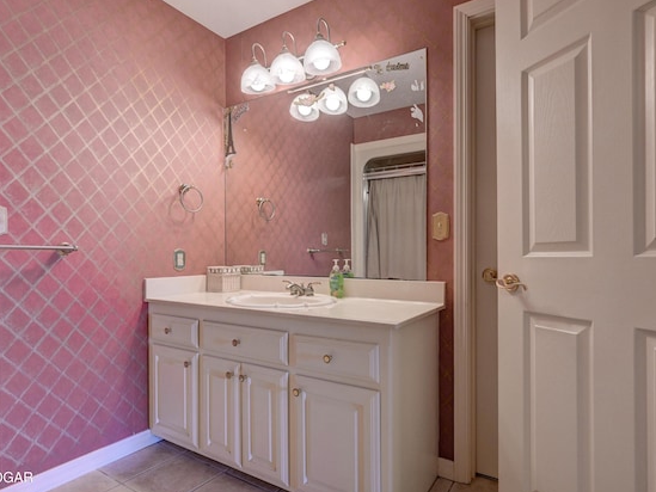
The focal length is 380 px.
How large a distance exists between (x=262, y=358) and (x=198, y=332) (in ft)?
1.36

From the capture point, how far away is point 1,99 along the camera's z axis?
1547 millimetres

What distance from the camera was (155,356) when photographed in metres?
2.01

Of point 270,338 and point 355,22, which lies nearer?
point 270,338

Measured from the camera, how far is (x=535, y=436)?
4.04ft

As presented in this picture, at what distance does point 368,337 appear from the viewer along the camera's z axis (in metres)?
1.34

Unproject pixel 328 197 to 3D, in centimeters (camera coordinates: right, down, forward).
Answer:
(0, -27, 211)

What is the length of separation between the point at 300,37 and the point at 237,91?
550 millimetres

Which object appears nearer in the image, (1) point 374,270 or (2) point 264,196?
(1) point 374,270

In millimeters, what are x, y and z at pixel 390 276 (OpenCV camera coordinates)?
(308, 152, 1897)

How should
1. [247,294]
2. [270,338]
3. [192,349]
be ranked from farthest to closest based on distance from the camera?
[247,294], [192,349], [270,338]

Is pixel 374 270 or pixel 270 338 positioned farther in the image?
pixel 374 270

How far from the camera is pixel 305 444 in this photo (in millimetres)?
1479

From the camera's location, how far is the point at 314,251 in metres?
2.15

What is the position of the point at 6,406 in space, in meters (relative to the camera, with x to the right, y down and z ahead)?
(-1.31, 0.66, 1.55)

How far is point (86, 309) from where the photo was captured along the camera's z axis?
1.82 metres

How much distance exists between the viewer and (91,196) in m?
1.83

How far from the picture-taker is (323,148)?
213 cm

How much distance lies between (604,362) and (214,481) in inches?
64.0

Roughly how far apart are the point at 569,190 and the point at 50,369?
7.04 ft

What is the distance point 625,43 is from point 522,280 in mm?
708

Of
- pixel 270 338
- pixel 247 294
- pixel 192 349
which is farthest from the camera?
pixel 247 294

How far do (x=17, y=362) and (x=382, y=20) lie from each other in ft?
7.49
